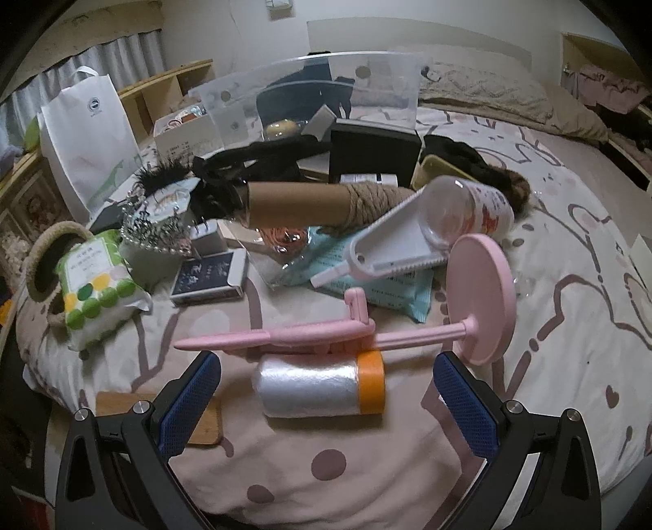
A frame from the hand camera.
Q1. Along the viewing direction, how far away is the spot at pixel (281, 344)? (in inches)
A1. 5.9 in

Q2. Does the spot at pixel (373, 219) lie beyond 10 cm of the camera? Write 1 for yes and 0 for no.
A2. 1

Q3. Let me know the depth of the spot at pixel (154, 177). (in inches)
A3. 12.3 in

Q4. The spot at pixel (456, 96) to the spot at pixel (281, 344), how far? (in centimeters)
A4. 94.8 cm

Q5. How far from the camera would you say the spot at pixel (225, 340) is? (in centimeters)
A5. 14.5 cm

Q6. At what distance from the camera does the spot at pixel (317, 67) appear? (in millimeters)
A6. 230 mm

